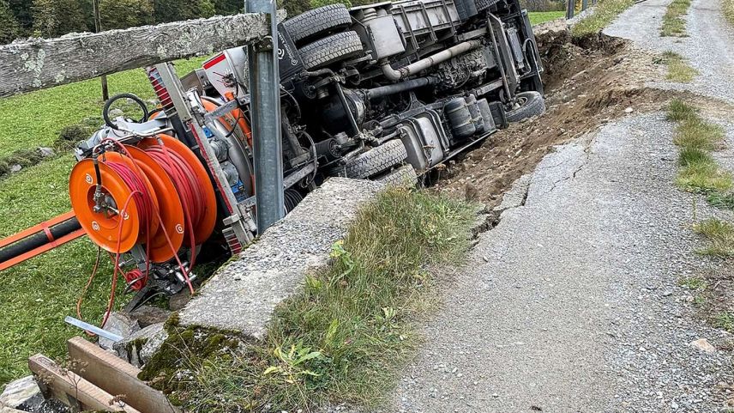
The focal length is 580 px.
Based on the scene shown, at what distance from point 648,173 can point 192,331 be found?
13.2 ft

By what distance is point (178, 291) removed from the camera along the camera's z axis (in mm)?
5246

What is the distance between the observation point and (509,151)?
8.05 metres

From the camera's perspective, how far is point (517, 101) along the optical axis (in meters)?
10.8

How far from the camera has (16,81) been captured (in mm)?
2246

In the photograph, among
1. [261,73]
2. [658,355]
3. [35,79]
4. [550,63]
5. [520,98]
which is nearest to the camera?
[35,79]

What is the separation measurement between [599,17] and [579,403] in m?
18.5

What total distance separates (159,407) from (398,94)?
22.8 ft

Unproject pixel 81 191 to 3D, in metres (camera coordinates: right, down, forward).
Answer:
(-2.44, -0.13, 4.97)

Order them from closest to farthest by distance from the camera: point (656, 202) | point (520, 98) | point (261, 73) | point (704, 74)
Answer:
point (261, 73) < point (656, 202) < point (704, 74) < point (520, 98)

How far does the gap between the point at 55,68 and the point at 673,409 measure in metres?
2.92

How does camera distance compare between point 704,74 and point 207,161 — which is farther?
point 704,74

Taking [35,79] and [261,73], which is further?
[261,73]

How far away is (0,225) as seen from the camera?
25.1 feet

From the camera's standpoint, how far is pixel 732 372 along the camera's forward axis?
2.59m

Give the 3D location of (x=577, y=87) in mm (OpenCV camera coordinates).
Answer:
(4113, -2329, 11406)

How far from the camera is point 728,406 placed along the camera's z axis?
2.39 m

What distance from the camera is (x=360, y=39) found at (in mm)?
7316

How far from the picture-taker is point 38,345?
15.9 feet

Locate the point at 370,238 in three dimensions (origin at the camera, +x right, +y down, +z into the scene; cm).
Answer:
(2, 19, 350)

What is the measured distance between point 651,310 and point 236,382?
2.17 meters

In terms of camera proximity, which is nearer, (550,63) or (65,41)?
(65,41)

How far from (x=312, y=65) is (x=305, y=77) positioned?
6.7 inches
